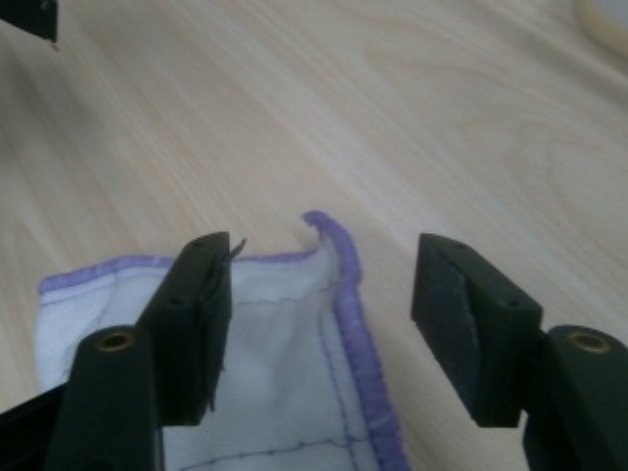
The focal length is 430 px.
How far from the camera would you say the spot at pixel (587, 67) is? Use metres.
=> 0.176 m
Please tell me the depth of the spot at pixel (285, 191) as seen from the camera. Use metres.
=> 0.174 m
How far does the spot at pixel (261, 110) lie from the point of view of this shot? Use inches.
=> 7.5 in
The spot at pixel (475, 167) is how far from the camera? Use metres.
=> 0.167 m
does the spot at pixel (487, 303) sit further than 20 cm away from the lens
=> No
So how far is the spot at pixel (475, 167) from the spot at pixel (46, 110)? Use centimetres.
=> 20.7 cm
